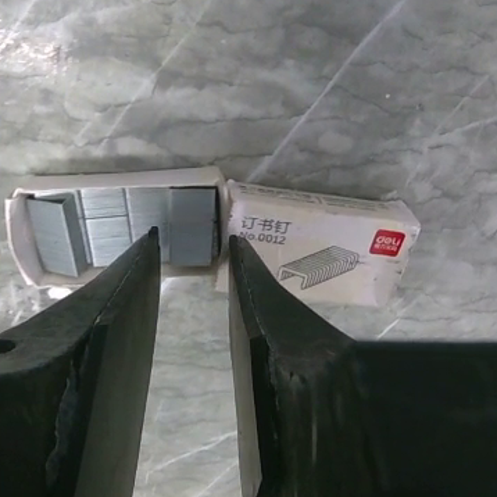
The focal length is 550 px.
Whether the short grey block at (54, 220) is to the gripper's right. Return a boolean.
false
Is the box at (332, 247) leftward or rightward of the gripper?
Right for the box at (332, 247).
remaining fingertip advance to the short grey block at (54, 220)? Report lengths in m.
Something like 0.008 m.
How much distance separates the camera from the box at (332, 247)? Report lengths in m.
Around 0.153 m.
